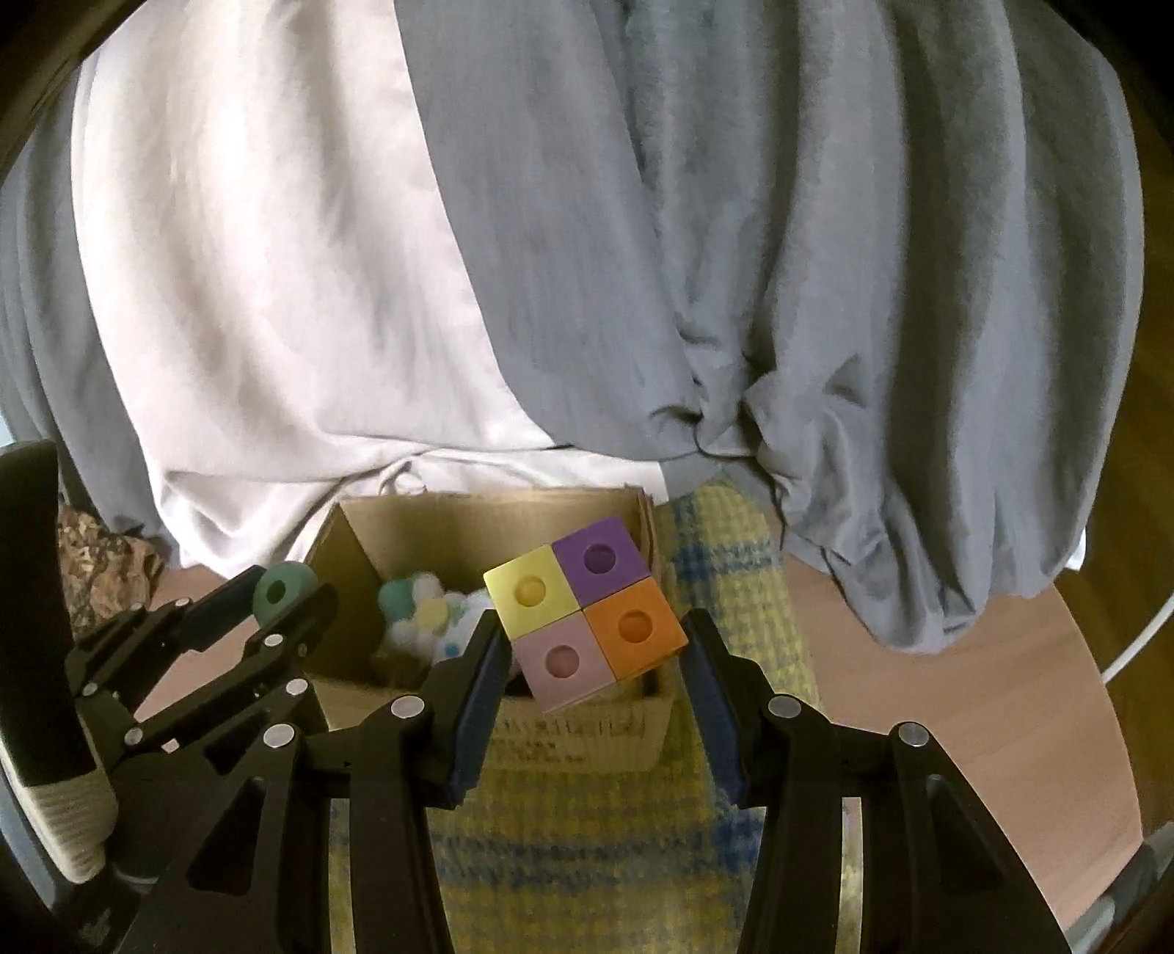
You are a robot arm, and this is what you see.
A grasp on the pastel cube block located at (x=601, y=561) requires a jaw opening of about 1.9 cm.
The depth at the box is 32.7 cm.
